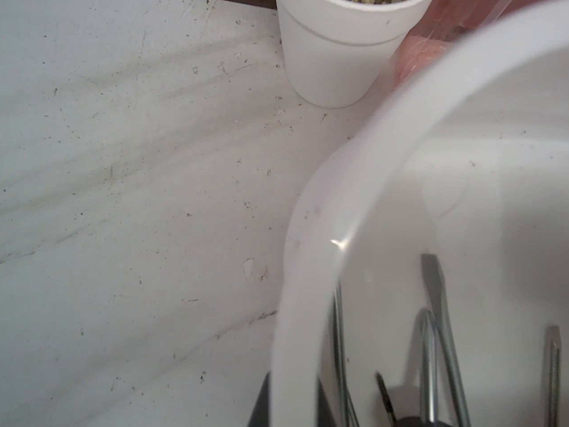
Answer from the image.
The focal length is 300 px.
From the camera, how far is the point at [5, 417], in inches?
approx. 6.5 in
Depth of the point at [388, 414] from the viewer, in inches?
approx. 4.7 in
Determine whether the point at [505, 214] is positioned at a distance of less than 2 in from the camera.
no
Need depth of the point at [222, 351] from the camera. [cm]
approx. 17.6 cm
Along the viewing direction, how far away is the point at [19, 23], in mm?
approx. 242 mm
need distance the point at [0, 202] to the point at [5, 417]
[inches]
approx. 4.6 in
